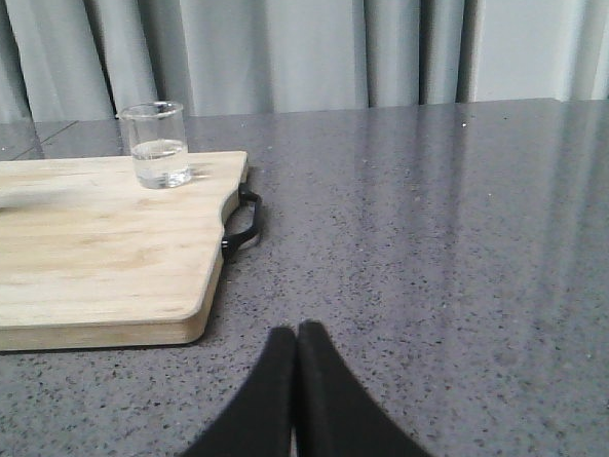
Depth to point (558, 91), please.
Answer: Roughly 0.70m.
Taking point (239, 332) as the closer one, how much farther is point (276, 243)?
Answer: Roughly 0.09m farther from the camera.
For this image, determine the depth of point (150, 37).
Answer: 0.69m, roughly.
